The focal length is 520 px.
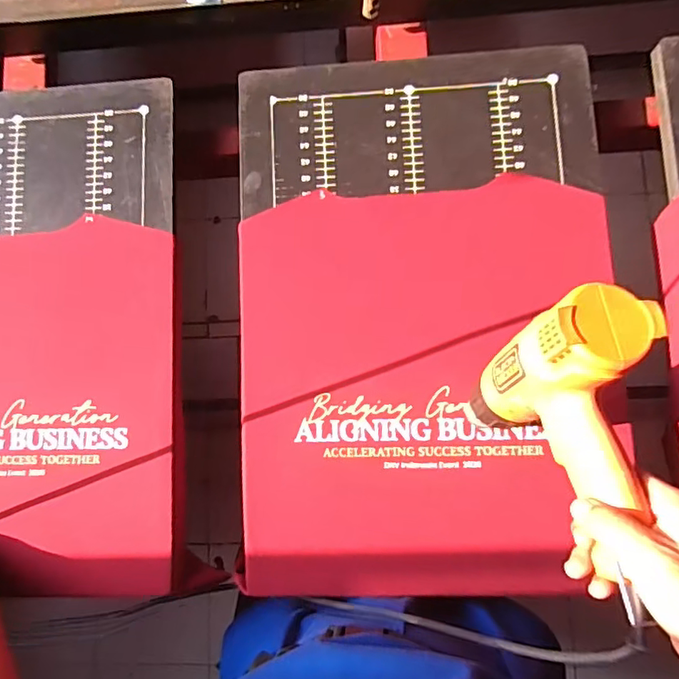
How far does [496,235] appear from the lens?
1.956 feet

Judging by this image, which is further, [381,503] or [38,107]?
[38,107]

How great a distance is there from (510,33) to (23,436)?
762 mm

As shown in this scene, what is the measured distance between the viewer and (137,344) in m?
0.562

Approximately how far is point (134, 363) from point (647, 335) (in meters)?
0.472

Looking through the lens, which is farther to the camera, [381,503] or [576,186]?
[576,186]

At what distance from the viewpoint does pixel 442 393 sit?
56.8 centimetres

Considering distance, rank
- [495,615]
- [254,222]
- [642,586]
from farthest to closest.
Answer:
[254,222] → [495,615] → [642,586]

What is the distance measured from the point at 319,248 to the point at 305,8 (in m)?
0.287

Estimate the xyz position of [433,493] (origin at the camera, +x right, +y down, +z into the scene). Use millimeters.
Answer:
(95, 163, 545)

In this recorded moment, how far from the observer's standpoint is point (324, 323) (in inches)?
23.21

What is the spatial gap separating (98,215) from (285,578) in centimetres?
46.8

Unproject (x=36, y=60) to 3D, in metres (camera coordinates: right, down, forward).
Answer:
(-0.401, -0.366, 0.664)

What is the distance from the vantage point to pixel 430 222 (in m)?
0.610

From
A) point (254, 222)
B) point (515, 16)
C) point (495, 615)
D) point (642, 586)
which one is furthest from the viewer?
point (515, 16)

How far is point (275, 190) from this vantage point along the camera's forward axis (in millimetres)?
610

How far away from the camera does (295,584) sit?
52.9 cm

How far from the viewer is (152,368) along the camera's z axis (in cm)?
55.6

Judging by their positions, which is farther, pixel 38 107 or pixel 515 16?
pixel 515 16

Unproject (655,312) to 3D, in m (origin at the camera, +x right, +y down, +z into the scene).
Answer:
(0.198, -0.015, 0.360)

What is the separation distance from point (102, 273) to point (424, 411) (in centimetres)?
39.8

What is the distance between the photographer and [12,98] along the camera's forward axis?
2.062 ft

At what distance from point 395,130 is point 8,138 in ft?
1.550
